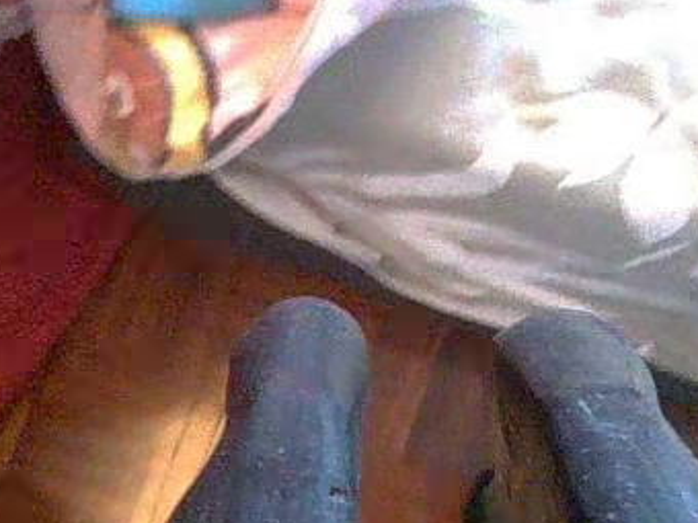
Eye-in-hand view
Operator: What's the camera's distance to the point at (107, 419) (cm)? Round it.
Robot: 73 cm.
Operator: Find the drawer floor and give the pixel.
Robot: I can't tell, because I don't see any drawer floor.
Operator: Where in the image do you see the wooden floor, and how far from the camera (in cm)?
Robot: (113, 491), 72 cm
